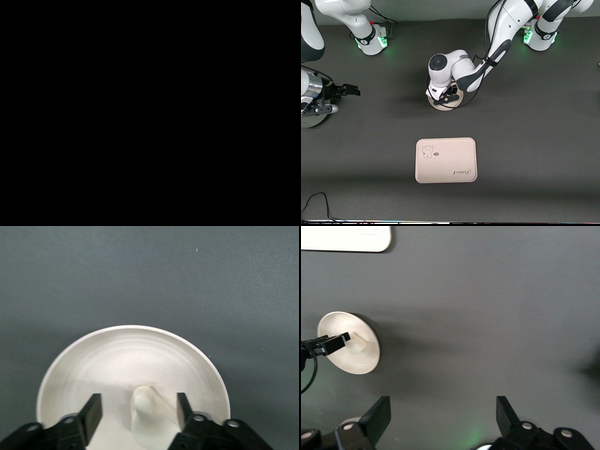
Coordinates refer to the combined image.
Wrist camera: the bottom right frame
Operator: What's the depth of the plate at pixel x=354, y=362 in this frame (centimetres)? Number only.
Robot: 56.4
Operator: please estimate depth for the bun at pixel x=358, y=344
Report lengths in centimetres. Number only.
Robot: 53.6
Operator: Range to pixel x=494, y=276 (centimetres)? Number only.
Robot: 39.6
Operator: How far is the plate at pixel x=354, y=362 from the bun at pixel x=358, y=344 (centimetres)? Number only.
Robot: 7.1
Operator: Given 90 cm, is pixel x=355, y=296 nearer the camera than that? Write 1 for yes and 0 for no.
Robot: 1
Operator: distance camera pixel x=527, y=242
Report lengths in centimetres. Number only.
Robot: 35.9
